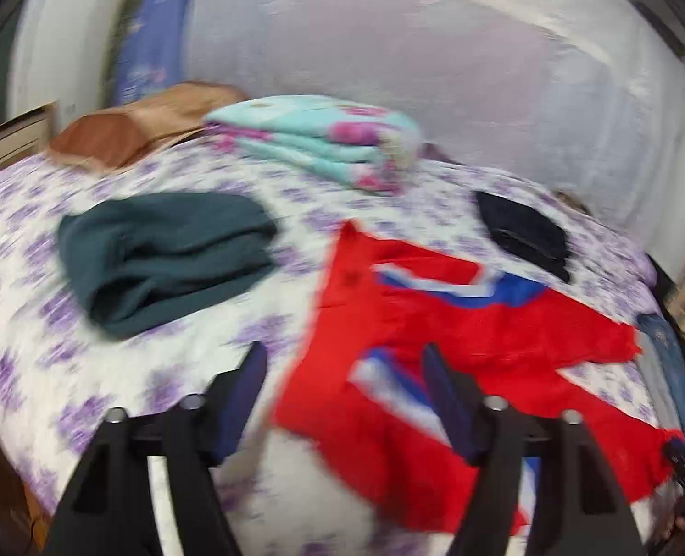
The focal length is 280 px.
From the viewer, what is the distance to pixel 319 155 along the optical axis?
0.48 metres

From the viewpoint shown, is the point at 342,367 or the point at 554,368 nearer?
the point at 342,367

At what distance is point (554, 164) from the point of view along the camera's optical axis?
63.7 centimetres

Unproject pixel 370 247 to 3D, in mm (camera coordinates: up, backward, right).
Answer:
(34, -306, 31)

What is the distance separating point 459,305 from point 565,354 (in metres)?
0.18

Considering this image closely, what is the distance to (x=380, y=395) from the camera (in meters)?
0.18

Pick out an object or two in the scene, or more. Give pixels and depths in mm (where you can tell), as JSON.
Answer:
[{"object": "black garment", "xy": [525, 232], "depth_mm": 512}, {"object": "folded floral blanket", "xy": [322, 140], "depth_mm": 475}, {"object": "pants", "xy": [442, 342]}, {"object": "folded dark green garment", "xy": [162, 260], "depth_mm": 209}, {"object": "brown pillow", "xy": [130, 127], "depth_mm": 364}]

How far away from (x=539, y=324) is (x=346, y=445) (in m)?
0.29

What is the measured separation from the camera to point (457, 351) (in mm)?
236

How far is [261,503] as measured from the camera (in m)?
0.11

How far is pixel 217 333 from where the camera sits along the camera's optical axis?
19.2 centimetres

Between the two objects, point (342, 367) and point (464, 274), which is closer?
point (342, 367)

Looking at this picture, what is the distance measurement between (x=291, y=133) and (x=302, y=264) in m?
0.34

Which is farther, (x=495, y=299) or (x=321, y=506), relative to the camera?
(x=495, y=299)

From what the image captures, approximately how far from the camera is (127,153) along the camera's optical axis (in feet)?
1.18

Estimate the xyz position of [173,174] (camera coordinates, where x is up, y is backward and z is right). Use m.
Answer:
(0.159, -0.359, -0.261)

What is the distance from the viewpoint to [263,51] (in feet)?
2.19

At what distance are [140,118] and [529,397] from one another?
740mm
